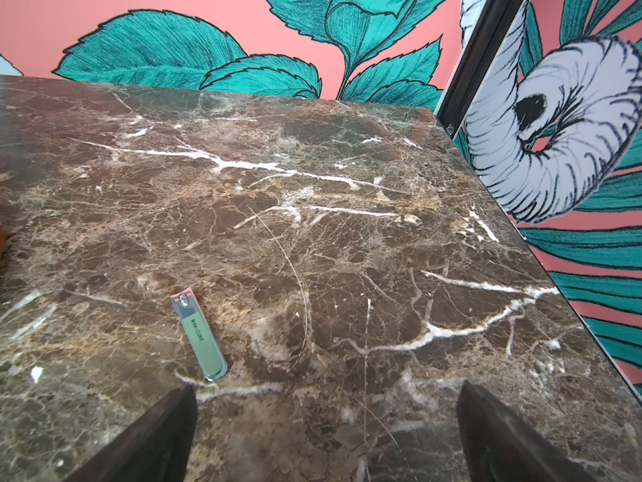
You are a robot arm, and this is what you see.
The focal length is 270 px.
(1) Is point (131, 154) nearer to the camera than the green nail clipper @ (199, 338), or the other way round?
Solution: the green nail clipper @ (199, 338)
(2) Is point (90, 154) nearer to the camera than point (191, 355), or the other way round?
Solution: point (191, 355)
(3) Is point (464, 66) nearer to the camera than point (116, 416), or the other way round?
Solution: point (116, 416)
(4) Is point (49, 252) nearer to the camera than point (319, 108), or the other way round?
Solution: point (49, 252)
